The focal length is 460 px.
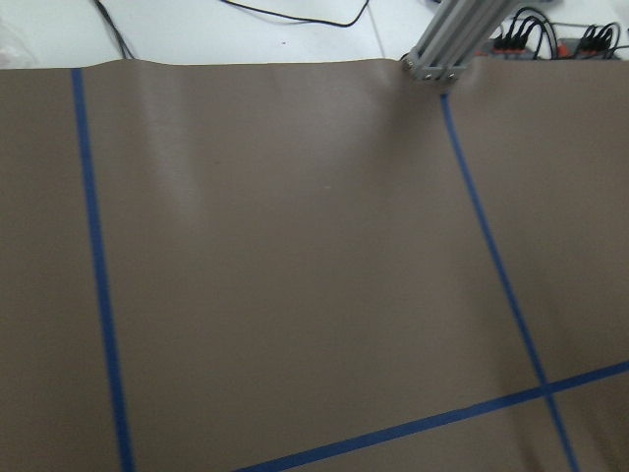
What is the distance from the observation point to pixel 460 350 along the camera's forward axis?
1.611 ft

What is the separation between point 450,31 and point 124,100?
362 millimetres

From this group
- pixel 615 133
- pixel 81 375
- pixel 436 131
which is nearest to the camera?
pixel 81 375

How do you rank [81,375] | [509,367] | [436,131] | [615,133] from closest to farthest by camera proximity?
[81,375]
[509,367]
[436,131]
[615,133]

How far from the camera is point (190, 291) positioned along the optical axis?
426 millimetres

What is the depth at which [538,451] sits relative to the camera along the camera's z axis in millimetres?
479

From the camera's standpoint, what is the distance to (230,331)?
16.71 inches

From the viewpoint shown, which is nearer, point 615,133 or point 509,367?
point 509,367

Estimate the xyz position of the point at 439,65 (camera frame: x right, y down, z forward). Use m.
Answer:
(0.158, -0.218, 0.575)

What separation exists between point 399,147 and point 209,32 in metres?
0.336

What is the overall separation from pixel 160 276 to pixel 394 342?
0.792 feet

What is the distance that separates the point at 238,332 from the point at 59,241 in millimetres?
179

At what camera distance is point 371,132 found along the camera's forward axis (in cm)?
55.3

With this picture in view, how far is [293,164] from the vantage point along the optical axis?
505mm

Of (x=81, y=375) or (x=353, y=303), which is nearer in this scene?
(x=81, y=375)

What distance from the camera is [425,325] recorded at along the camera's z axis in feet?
1.602

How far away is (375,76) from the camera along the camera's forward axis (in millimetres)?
583

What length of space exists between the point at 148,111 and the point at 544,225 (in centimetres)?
49.8

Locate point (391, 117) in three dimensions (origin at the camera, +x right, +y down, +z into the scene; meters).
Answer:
(0.096, -0.150, 0.569)

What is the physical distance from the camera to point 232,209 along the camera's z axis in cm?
46.6

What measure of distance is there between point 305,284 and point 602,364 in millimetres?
378

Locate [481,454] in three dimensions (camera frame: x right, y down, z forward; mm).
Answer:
(168, 218, 458)
